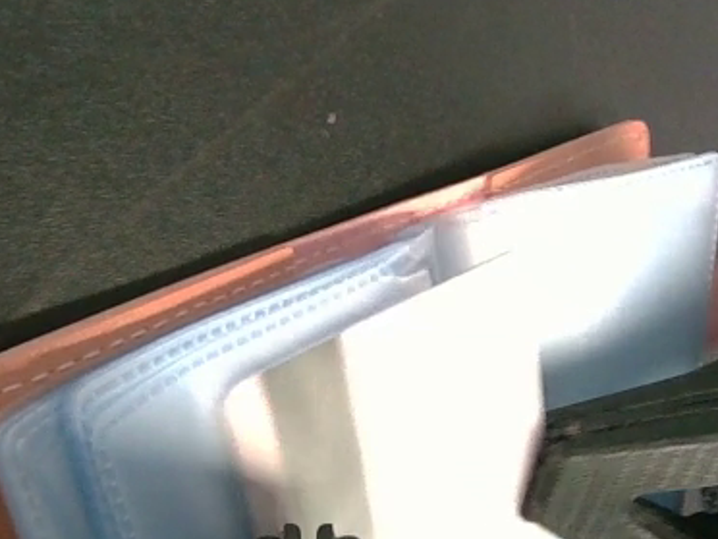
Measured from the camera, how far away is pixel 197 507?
0.085 m

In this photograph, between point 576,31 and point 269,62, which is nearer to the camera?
point 269,62

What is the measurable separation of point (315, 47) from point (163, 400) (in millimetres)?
52

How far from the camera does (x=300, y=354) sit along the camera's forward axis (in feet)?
0.305

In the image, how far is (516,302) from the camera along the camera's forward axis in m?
0.117

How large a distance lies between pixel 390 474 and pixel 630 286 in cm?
5.7

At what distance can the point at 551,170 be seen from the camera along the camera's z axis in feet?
0.474

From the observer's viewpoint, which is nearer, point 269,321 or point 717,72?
point 269,321

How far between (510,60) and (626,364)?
5.8 centimetres

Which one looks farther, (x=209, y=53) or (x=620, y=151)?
(x=620, y=151)

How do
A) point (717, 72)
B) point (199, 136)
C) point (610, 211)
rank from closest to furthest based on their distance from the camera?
point (199, 136)
point (610, 211)
point (717, 72)

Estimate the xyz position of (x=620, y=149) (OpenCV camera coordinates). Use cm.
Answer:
(5.5, -2.5, 16.5)

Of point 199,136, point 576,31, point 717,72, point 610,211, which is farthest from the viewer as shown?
point 717,72

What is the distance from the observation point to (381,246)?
10.9 centimetres

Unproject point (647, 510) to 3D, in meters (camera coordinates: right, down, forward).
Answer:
(0.049, 0.041, 0.129)

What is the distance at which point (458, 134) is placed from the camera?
129 mm

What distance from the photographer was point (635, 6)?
0.575 feet

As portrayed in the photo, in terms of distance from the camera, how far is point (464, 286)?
0.357ft

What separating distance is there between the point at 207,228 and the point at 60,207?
19 millimetres

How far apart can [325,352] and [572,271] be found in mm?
49

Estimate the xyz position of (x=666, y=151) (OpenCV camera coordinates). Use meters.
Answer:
(0.076, -0.029, 0.194)

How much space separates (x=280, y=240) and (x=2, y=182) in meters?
0.038

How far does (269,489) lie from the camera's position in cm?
9.2
